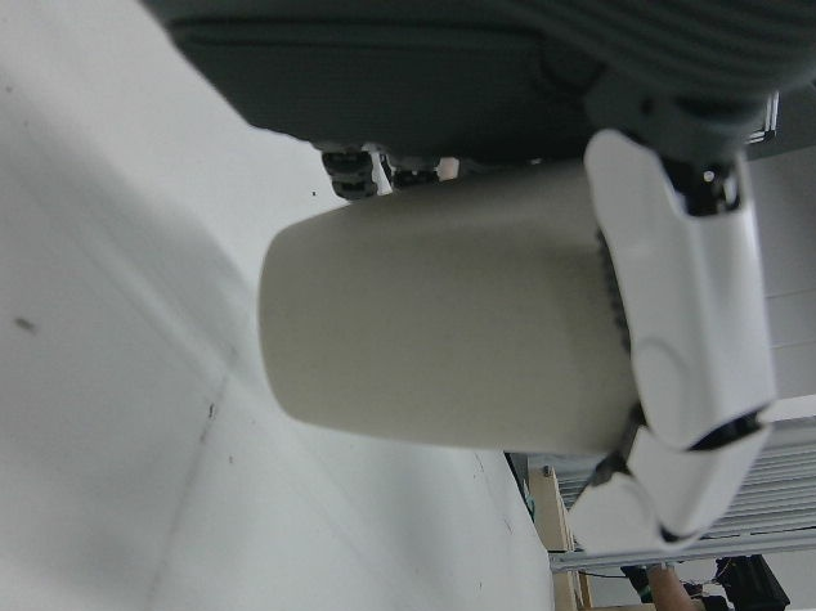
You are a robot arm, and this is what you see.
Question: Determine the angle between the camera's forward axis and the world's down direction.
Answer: 74 degrees

